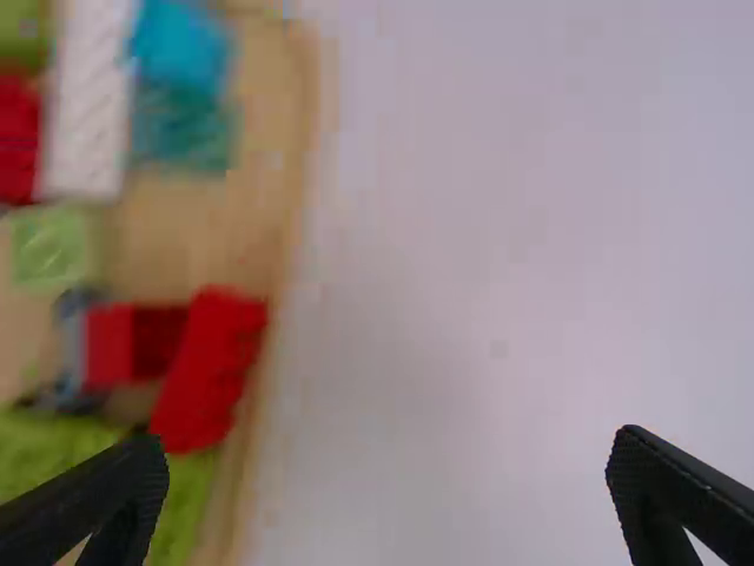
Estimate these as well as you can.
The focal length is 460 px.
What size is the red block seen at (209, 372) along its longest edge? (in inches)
2.6 in
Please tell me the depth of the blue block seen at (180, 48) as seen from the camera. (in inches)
7.8 in
